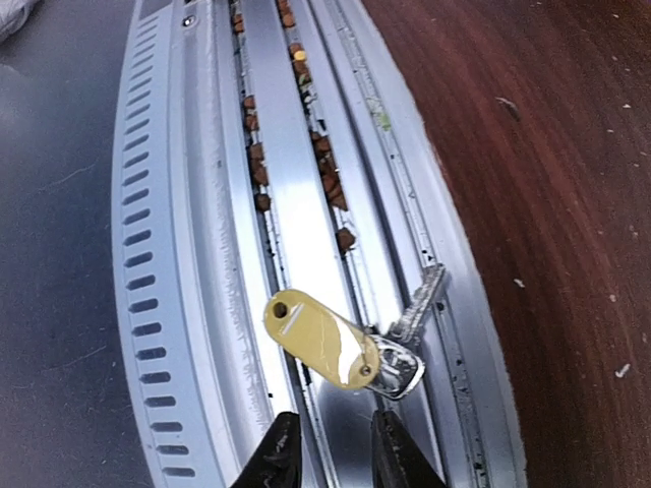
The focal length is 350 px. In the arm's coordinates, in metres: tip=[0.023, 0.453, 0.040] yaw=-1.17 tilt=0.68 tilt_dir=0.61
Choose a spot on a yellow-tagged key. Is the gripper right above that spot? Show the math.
Yellow-tagged key: at (317, 336)
Going straight down, the gripper lands at: (347, 406)
Offset right in the image ≈ -0.009 m
Offset up in the image ≈ 0.027 m
Image right, in the arm's axes = (cos(yaw), sin(yaw)) = (cos(-1.17), sin(-1.17)) = (0.390, -0.921)
Image up, in the arm's axes = (-sin(yaw), cos(yaw)) = (0.921, 0.390)
Move = offset right × image right + offset up × image up = -0.009 × (0.390, -0.921) + 0.027 × (0.921, 0.390) = (0.021, 0.019) m
Goal = tip + move = (0.023, 0.453) + (0.021, 0.019) = (0.044, 0.472) m
Length of the move = √(0.021² + 0.019²) = 0.028 m
Lined up (within 0.02 m)? 0.028 ≥ 0.02, so no
